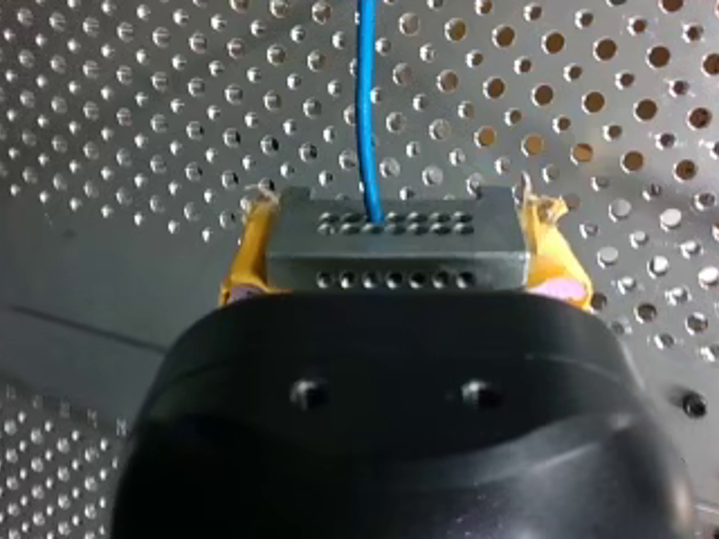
### what is distance of the surface at (176, 434) to the camera
(Unit: centimeters) Round it. Answer in JSON.
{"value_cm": 7}

### Say the depth of the surface at (526, 427). (Unit: centimeters) Round it. Answer in JSON.
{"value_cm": 7}

### Estimate how far the surface at (506, 221) lies from the surface at (358, 468) in the physical scene. (Unit: centimeters) Round it. Answer in JSON.
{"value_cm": 7}

### Estimate how far from the lens the surface at (358, 468) is. (Unit: centimeters) Round it. Answer in JSON.
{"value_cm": 7}

### What is the distance between the surface at (288, 66) and the surface at (481, 142), measured point to point? (Unit: centimeters) Round it. Answer in JSON.
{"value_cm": 9}

### Guess how far the surface at (481, 142) is from the lens. (Unit: centimeters) Round it. Answer in JSON.
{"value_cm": 29}

### Give me the direct distance from the surface at (176, 434) to the surface at (526, 427). (Unit: centimeters) Round it. Answer in JSON.
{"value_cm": 4}

